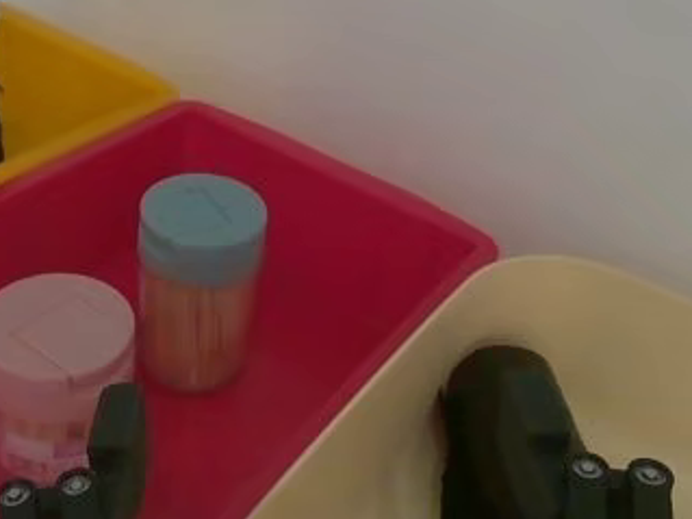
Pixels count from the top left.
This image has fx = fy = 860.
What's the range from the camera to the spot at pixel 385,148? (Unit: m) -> 0.457 m
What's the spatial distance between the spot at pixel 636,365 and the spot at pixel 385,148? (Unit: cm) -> 17.0 cm
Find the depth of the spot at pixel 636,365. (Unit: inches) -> 14.4 in
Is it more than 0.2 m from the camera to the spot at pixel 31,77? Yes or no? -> yes
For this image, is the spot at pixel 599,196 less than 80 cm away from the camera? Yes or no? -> yes
